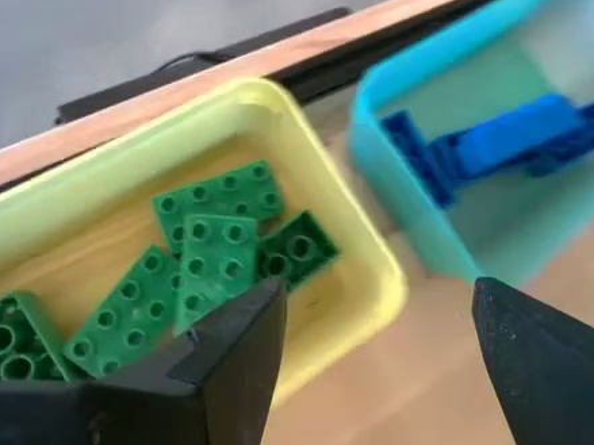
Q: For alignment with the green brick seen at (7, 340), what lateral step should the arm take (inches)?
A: left: 6.5
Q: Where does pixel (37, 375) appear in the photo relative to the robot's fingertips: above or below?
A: below
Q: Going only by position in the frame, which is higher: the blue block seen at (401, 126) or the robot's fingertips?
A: the blue block seen at (401, 126)
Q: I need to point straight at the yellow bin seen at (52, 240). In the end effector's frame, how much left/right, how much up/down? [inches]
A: left: 6.2, down: 1.1
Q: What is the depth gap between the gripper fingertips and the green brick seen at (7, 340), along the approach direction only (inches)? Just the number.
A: 2.7
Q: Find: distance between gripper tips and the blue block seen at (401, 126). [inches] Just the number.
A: 6.7
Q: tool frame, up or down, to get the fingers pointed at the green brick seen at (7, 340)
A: down
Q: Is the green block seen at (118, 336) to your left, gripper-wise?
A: yes
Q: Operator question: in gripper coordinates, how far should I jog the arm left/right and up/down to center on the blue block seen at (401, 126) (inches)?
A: right: 0.8, up: 0.8
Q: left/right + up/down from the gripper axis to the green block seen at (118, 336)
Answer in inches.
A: left: 4.6, down: 2.5
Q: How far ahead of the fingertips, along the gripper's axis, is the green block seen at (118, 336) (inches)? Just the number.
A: 2.9
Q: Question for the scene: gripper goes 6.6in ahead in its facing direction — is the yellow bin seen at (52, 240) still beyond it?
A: no
